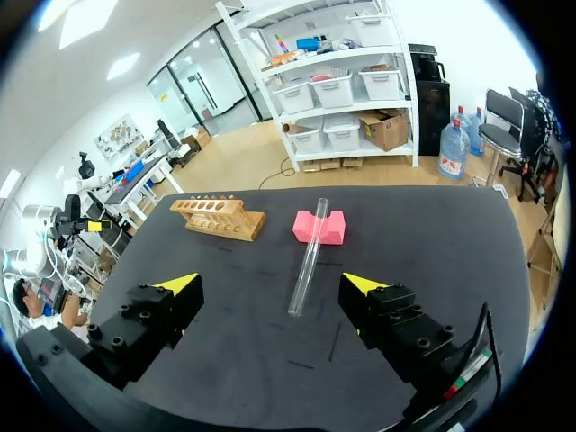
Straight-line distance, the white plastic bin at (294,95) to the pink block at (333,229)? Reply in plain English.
Measured point to point, the white plastic bin at (294,95) and the pink block at (333,229) are 1325 mm apart.
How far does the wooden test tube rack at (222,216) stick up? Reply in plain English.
As it sits, the wooden test tube rack at (222,216) is 85 mm tall.
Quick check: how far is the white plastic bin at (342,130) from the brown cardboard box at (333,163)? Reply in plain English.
distance from the white plastic bin at (342,130) to the brown cardboard box at (333,163) is roughly 370 mm
